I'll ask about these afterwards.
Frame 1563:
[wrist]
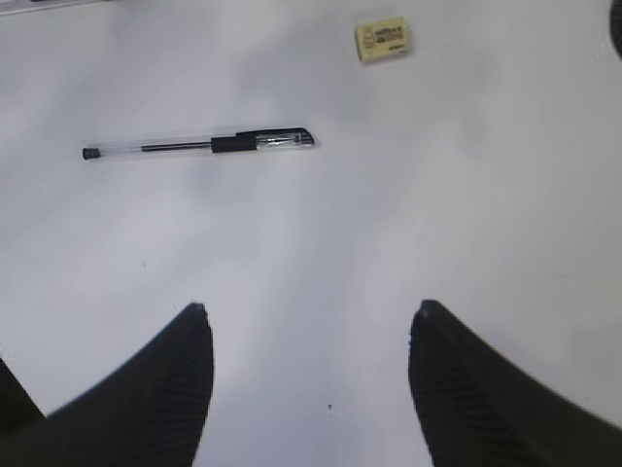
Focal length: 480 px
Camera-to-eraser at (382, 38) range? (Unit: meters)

0.314

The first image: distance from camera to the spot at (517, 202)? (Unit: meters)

0.331

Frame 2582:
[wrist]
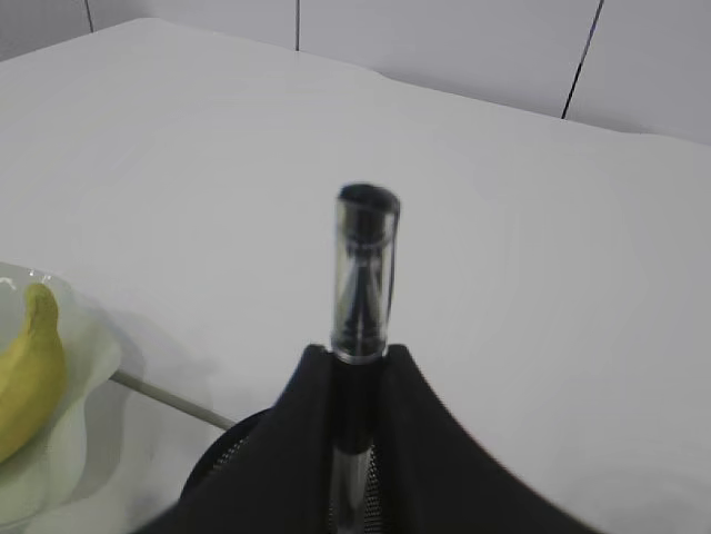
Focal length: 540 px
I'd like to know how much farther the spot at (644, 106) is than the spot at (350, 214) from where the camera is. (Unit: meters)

0.594

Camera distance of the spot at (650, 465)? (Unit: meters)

0.314

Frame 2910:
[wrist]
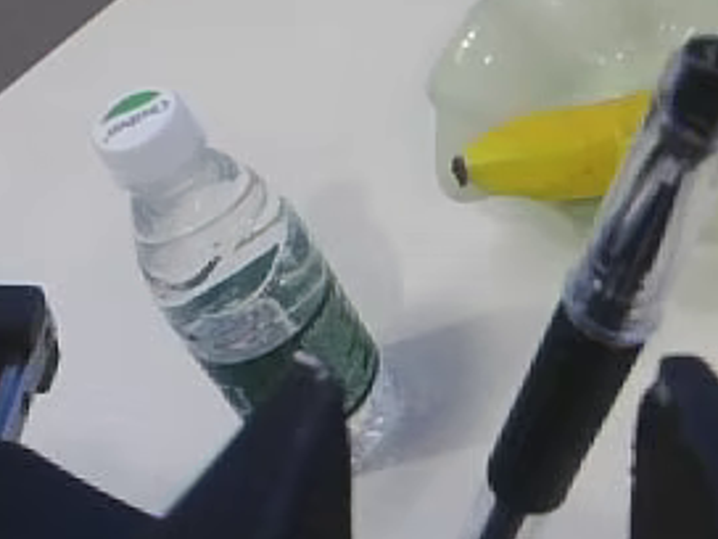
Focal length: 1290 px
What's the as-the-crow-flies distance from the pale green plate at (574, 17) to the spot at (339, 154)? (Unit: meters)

0.143

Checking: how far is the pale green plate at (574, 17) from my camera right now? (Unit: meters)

0.622

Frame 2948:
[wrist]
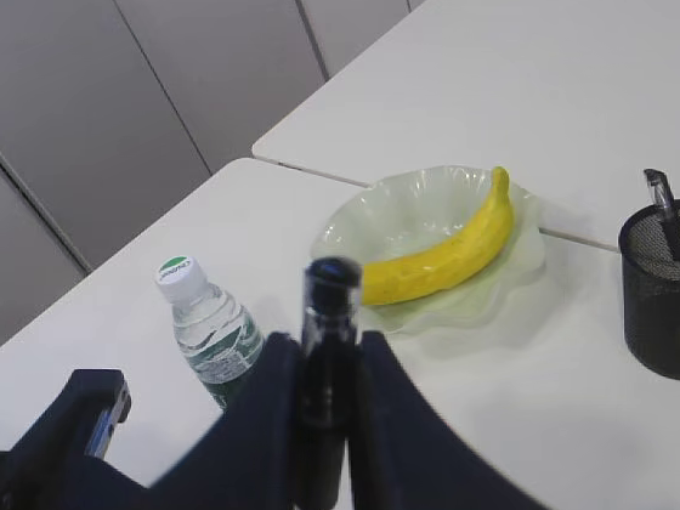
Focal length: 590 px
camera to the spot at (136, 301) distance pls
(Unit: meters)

0.722

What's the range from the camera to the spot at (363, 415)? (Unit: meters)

0.090

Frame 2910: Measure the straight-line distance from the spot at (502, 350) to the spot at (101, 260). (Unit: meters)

0.244

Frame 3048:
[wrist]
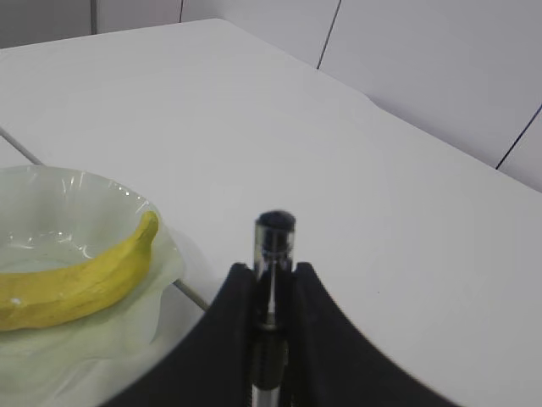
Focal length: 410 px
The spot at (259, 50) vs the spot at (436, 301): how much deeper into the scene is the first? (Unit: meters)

0.460

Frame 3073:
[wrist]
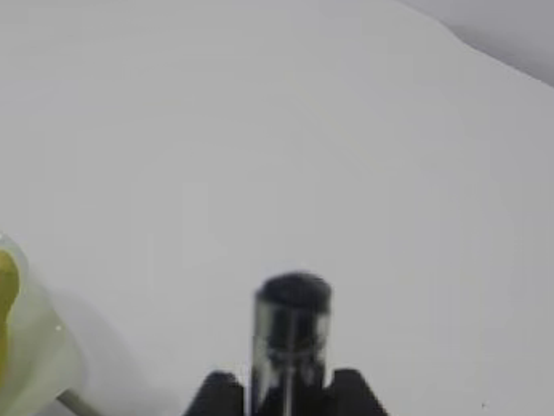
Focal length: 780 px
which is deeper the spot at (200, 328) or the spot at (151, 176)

spot at (151, 176)

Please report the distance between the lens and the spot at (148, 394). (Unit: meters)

0.367

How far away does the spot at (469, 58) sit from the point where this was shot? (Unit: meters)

0.772

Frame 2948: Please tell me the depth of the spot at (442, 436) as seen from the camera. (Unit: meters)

0.082

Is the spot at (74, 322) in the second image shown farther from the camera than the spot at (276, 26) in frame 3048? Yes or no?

no

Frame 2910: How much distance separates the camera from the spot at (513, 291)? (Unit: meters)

0.566

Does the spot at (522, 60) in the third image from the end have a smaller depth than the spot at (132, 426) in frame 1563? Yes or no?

no

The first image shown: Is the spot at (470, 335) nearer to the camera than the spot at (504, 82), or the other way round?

spot at (470, 335)

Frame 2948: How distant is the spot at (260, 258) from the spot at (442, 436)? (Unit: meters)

0.635

